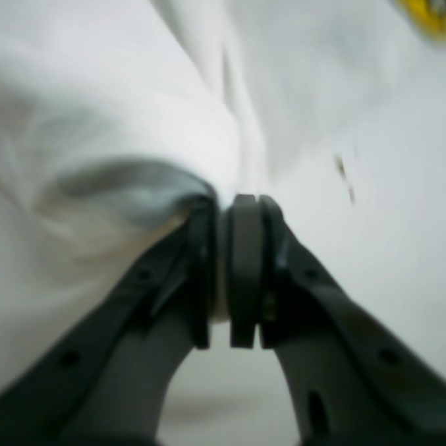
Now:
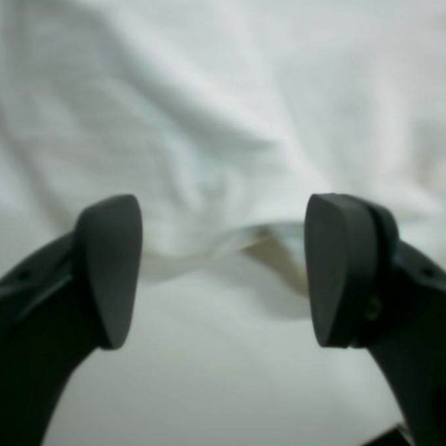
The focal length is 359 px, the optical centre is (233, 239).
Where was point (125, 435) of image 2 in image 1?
[183, 411]
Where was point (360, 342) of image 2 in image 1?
on the gripper
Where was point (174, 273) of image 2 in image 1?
hidden
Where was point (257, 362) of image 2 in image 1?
hidden
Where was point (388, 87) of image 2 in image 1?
out of view
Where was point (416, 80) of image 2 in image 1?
out of view
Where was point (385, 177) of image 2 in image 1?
out of view
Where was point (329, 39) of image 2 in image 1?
out of view
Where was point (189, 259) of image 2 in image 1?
hidden
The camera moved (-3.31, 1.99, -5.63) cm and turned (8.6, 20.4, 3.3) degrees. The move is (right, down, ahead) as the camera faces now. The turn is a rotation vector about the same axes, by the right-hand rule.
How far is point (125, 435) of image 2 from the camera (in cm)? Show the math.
Same point in image 1: (183, 411)
Lens distortion: small
Corrected for the turn = (183, 411) rotated by (-8.6, -20.4, -3.3) degrees = (41, 519)
Parallax in x = 41 − 125 = -84 px
Pixels from centre = 41 − 233 = -192 px
Depth = (focal length × move right − pixels from centre × move ahead) / parallax = (359 × (-3.31) − (-192) × (-5.63)) / (-84) = (-1188.29 − 1080.96) / (-84) = -2269.25 / (-84) = 27.0 cm
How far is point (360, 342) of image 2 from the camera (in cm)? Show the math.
Same point in image 1: it moves with the camera, so can't triangulate
Depth by eye ≈ 9.2 cm
